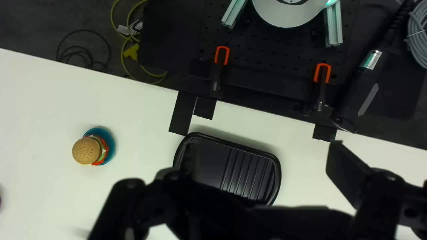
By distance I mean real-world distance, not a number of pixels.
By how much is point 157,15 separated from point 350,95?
1.539ft

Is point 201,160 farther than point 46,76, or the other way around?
point 46,76

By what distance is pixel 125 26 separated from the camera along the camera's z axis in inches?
65.10

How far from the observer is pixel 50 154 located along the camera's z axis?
0.685 m

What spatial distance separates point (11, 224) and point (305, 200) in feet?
2.724

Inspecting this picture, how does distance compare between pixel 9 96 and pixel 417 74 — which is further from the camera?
pixel 9 96

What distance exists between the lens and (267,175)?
23.18 inches

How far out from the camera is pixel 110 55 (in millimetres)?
1688

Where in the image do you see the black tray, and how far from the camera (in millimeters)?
(248, 173), 598 millimeters

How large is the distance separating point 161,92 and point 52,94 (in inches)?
12.31

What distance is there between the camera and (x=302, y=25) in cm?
52.4

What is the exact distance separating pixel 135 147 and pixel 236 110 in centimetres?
28.4

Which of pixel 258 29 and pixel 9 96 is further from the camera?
pixel 9 96

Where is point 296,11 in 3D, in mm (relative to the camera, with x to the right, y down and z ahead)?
(163, -218, 483)

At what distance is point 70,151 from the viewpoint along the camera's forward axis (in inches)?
26.60

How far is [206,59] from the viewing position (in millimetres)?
570

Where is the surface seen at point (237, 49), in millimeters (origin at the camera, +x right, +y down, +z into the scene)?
(52, -161, 553)

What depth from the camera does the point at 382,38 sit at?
483 mm
